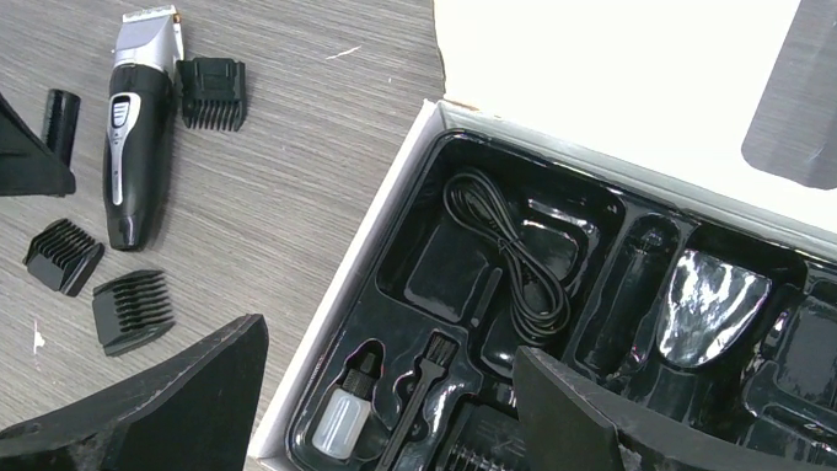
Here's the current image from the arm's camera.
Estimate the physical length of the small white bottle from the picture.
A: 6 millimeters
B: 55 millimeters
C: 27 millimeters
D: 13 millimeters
B
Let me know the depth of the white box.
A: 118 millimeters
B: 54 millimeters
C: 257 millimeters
C
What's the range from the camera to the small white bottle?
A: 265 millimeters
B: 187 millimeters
A
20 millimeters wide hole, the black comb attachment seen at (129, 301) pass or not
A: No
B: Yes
A
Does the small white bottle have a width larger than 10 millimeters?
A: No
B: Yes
B
